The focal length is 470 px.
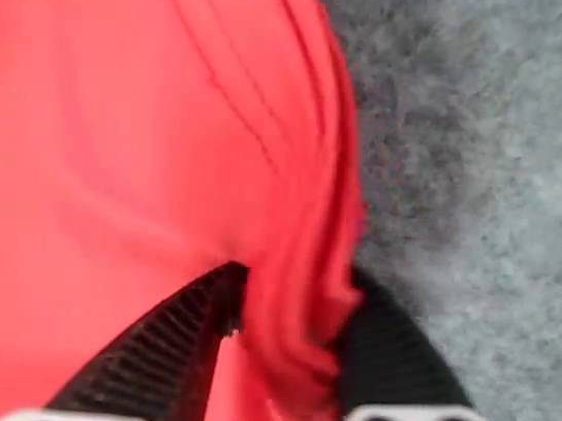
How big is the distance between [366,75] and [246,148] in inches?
1.26

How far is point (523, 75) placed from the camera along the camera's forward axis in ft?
0.324

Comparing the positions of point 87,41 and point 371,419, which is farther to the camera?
point 87,41

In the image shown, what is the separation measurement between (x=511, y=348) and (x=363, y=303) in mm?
43

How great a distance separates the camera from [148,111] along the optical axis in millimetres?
114

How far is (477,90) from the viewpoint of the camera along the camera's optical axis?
0.101m

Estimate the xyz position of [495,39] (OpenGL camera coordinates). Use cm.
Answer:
(4.4, 3.5, -9.7)

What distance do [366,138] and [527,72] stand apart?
0.115ft

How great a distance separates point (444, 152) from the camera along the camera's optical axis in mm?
107

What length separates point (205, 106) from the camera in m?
0.111

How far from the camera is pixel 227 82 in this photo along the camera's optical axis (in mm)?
107

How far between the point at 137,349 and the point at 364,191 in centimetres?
6.1

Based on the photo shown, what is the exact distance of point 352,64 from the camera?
0.103 meters

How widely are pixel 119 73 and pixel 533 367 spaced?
128mm

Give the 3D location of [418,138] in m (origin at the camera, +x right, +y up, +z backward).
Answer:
(0.031, 0.016, -0.106)

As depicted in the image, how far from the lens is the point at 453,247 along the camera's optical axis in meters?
0.114

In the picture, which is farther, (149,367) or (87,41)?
(87,41)

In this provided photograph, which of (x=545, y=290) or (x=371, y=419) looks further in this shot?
(x=545, y=290)

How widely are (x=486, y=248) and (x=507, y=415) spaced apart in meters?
0.050

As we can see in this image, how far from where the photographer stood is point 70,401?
0.270ft

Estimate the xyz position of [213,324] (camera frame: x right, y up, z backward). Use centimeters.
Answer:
(-1.6, -2.6, -10.8)
